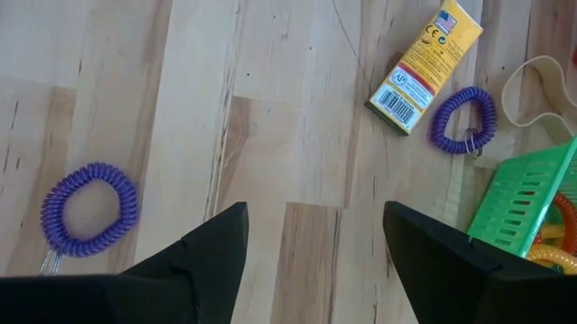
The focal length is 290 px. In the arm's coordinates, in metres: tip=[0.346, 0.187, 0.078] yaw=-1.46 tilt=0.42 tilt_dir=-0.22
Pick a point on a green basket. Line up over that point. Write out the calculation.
Green basket: pixel (537, 174)
Where the gripper would land: (291, 194)
Gap right in the picture ≈ 0.155 m
Gap up in the picture ≈ 0.015 m
Picture right, in the arm's axes = (cos(yaw), sin(yaw)) = (cos(-1.46), sin(-1.46)) = (0.111, -0.994)
Picture up, in the arm's axes = (-sin(yaw), cos(yaw)) = (0.994, 0.111)
Move = gap right × picture right + gap up × picture up = 0.155 × (0.111, -0.994) + 0.015 × (0.994, 0.111) = (0.032, -0.152) m
Target = tip + move = (0.346, 0.187) + (0.032, -0.152) = (0.378, 0.035) m
Distance to move = √(0.032² + (-0.152)²) = 0.155 m
Lined up before moving (within 0.02 m)? 0.155 ≥ 0.02, so no
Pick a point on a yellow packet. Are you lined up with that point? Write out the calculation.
Yellow packet: pixel (401, 99)
Where the gripper would land: (291, 194)
Gap right in the picture ≈ 0.073 m
Gap up in the picture ≈ 0.064 m
Picture right, in the arm's axes = (cos(yaw), sin(yaw)) = (cos(-1.46), sin(-1.46)) = (0.111, -0.994)
Picture up, in the arm's axes = (-sin(yaw), cos(yaw)) = (0.994, 0.111)
Move = gap right × picture right + gap up × picture up = 0.073 × (0.111, -0.994) + 0.064 × (0.994, 0.111) = (0.072, -0.065) m
Target = tip + move = (0.346, 0.187) + (0.072, -0.065) = (0.418, 0.122) m
Distance to move = √(0.072² + (-0.065)²) = 0.097 m
Lined up (within 0.02 m)? 0.097 ≥ 0.02, so no
